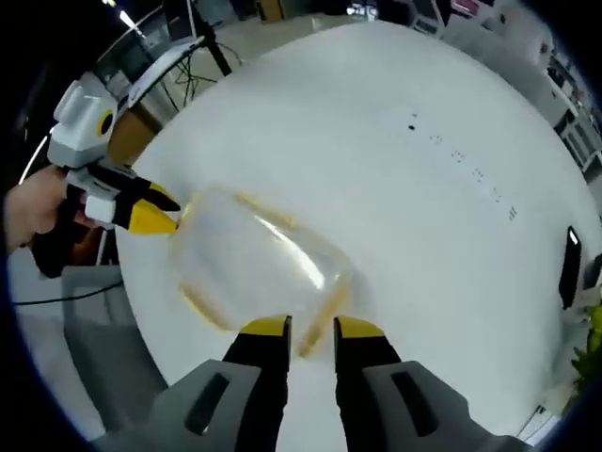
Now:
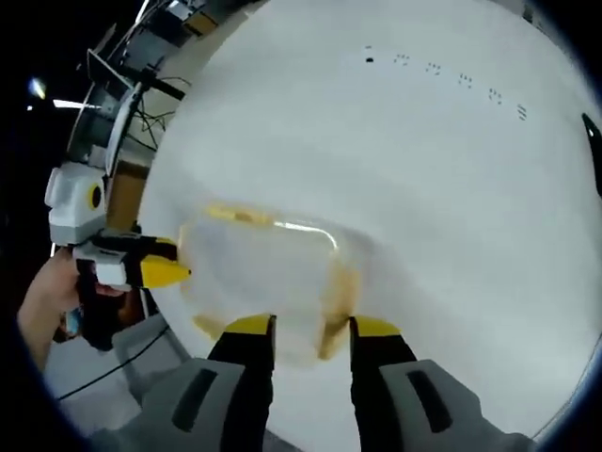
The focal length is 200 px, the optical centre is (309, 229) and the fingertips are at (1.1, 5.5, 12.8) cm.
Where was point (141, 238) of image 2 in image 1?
[136, 179]
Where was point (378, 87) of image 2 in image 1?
[408, 153]
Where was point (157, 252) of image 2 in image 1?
[151, 200]
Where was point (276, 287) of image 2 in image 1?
[267, 283]
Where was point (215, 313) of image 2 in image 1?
[200, 286]
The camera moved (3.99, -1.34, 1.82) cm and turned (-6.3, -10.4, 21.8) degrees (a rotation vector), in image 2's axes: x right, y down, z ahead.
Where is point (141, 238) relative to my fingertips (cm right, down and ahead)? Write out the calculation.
Match in image 1: (136, 179)
Lens distortion: too large to triangulate
Depth: about 17.7 cm
Right of the camera: about -20.3 cm
Down from the camera: about 1.1 cm
From the fingertips = (right, down, depth) - fingertips = (-20.3, 1.1, 17.7) - (1.1, 5.5, 12.8) = (-21.4, -4.4, 4.9) cm
Would the fingertips close on that exact spot? no
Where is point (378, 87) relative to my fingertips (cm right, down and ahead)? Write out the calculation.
Match in image 1: (408, 153)
Lens distortion: too large to triangulate
Depth: about 17.5 cm
Right of the camera: about 7.8 cm
Down from the camera: about -16.2 cm
From the fingertips = (right, down, depth) - fingertips = (7.8, -16.2, 17.5) - (1.1, 5.5, 12.8) = (6.7, -21.7, 4.7) cm
Would the fingertips close on that exact spot? no
